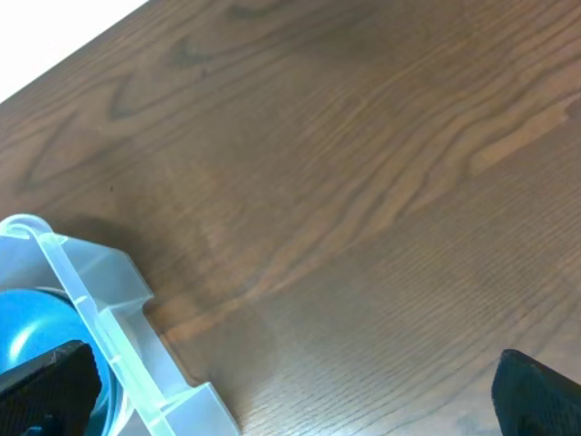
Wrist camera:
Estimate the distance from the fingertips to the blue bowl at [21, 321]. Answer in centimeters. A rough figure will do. roughly 39 cm
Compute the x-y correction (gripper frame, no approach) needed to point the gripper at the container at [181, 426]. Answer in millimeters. The alignment correction needed for the container at [181, 426] in the gripper's frame is 84 mm to the left and 200 mm down.
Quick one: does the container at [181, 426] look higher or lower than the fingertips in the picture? The container at [181, 426] is lower in the picture.
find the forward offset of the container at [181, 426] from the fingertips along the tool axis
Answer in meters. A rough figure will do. Around 0.15 m to go.
